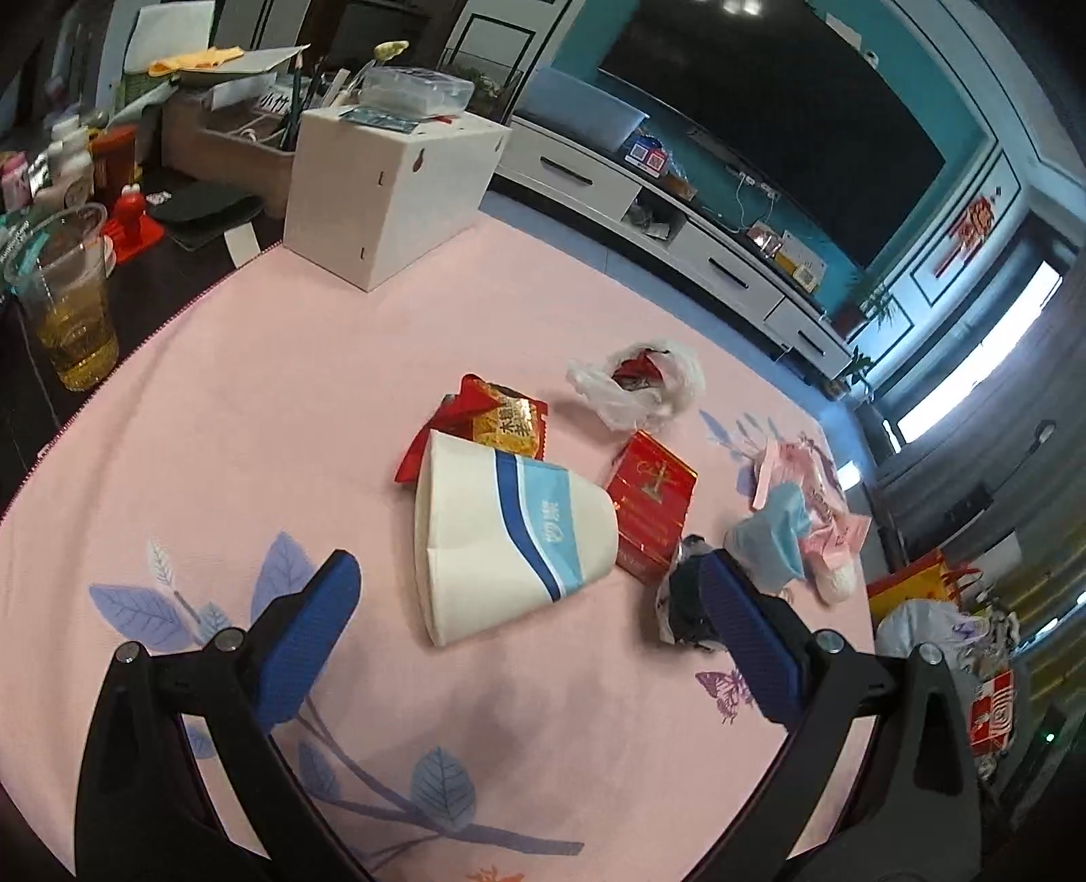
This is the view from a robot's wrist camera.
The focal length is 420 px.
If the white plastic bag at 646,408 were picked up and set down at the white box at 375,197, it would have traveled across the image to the left.
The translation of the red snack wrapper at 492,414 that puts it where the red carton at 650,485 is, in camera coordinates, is 9.4 cm right, 4.1 cm down and 3.2 cm forward.
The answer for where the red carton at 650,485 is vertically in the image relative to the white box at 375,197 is down.
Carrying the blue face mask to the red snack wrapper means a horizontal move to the left in the frame.
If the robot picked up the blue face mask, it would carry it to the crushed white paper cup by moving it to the left in the frame.
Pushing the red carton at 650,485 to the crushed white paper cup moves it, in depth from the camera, closer
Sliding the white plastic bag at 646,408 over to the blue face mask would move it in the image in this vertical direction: down.
